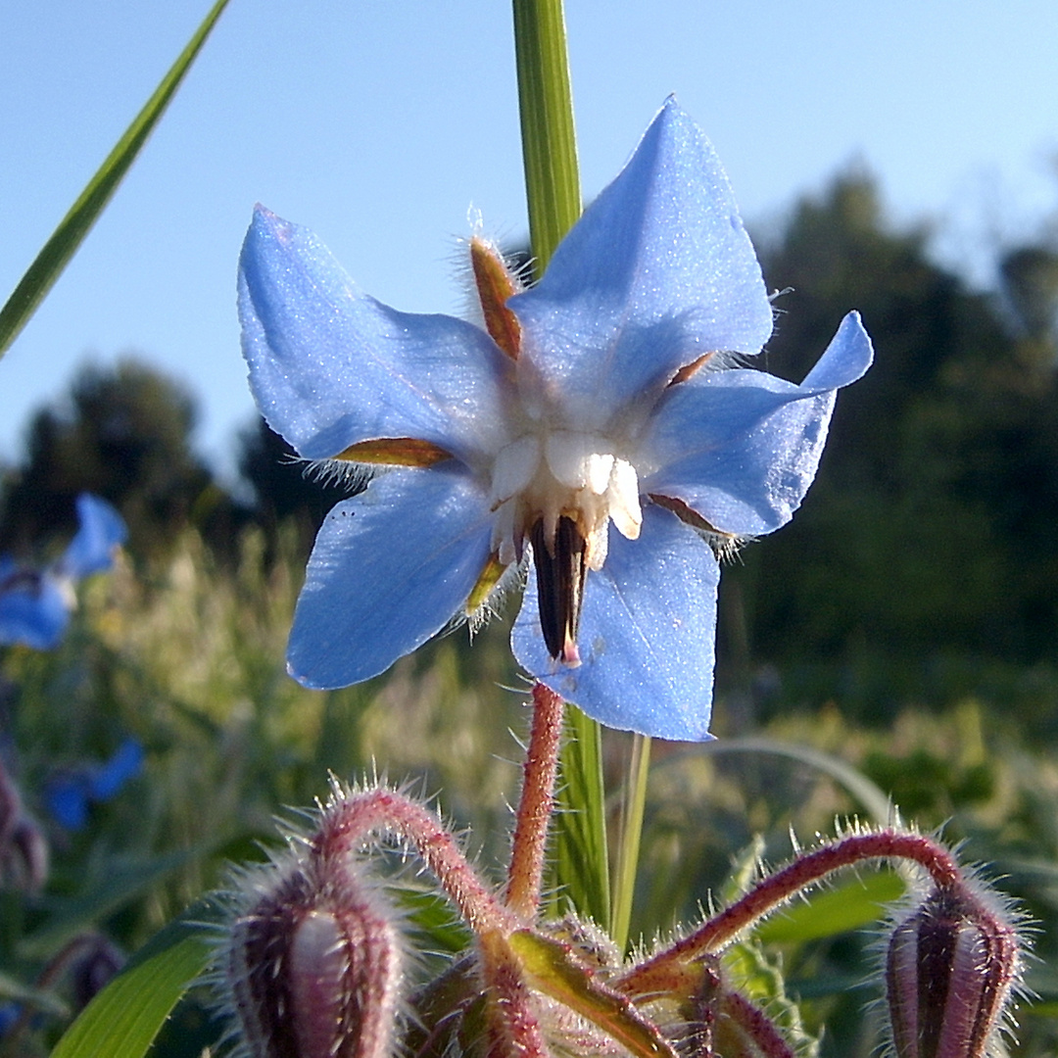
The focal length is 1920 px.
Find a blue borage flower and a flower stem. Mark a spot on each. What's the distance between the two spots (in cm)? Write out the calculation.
Blue borage flower: pixel (546, 438), depth ≈ 8.3 cm
Flower stem: pixel (788, 889), depth ≈ 7.6 cm
Gap in the image plane ≈ 2.1 cm
Depth gap = 8.3 - 7.6 = 0.7 cm
Total distance = √(gap in the image plane² + depth gap²) = √(2.1² + 0.7²) = 2.2 cm
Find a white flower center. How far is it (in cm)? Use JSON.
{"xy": [562, 492], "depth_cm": 8.2}
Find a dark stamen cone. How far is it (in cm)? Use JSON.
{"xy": [559, 586], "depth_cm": 8.0}
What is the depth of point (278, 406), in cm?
7.7
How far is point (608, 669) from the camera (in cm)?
8.4
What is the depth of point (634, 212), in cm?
7.3
